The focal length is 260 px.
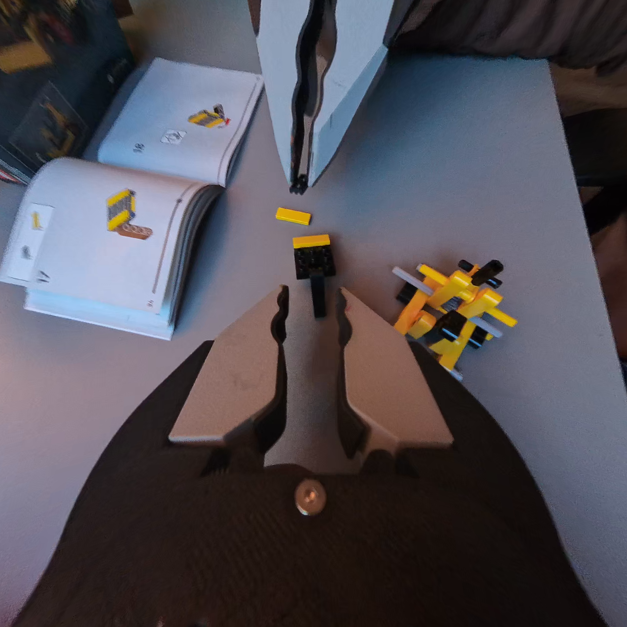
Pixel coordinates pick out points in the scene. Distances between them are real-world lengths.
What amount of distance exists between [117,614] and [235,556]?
0.017m

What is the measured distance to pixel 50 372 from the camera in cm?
16.1

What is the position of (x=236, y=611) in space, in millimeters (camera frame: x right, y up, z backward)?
(-11, -43, -38)

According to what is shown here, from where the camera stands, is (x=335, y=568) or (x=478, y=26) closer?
(x=335, y=568)

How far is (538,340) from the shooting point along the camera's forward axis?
0.537 feet

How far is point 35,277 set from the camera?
6.04 inches

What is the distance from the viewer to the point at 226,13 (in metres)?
0.255

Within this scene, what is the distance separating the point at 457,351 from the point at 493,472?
106mm

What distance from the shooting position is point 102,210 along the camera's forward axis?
0.158 meters

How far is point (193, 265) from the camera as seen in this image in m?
0.181

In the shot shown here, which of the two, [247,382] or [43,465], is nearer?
[247,382]

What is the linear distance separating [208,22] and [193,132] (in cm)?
14.2

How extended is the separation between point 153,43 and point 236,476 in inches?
14.37

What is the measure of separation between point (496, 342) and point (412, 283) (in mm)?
65

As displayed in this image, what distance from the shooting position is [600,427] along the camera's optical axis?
148 millimetres

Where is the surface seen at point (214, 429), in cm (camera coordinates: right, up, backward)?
(-2.5, -2.9, -6.5)

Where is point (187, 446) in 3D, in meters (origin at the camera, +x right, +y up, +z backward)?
(-0.030, -0.032, -0.063)

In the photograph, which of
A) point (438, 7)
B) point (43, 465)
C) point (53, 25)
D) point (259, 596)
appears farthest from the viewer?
point (438, 7)

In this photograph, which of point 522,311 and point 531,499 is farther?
point 522,311

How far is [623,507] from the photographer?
0.450 ft

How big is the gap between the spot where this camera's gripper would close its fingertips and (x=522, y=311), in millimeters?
136

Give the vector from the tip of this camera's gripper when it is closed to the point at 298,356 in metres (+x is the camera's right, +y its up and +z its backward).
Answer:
(-0.009, -0.042, -0.010)

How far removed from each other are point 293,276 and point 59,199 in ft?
0.488

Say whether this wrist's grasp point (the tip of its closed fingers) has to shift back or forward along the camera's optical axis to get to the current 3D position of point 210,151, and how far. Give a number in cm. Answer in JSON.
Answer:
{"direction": "forward", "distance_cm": 4.7}

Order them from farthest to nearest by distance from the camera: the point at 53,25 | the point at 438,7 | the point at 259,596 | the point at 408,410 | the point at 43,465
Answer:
the point at 438,7
the point at 53,25
the point at 43,465
the point at 408,410
the point at 259,596

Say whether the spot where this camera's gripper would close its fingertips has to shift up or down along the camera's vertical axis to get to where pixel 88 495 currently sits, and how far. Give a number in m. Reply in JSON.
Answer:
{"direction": "down", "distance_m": 0.052}

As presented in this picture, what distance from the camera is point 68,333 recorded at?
168 mm
